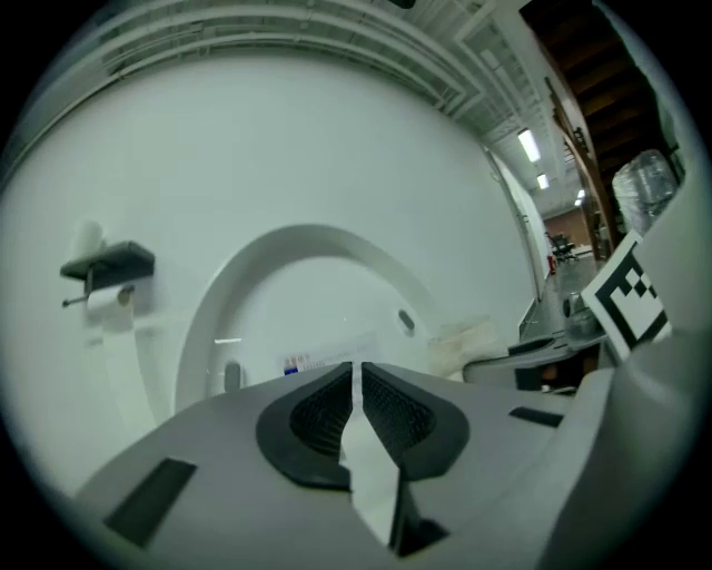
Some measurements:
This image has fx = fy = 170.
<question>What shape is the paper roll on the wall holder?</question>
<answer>The paper roll is cylindrical.</answer>
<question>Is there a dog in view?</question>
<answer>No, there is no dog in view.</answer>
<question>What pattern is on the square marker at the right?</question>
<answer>It has a black-and-white blocky pattern with a thick black border.</answer>
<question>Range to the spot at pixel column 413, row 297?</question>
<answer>0.292 m</answer>
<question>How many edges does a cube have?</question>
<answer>A cube has twelve edges.</answer>
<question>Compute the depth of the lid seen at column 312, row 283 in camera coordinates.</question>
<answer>0.245 m</answer>
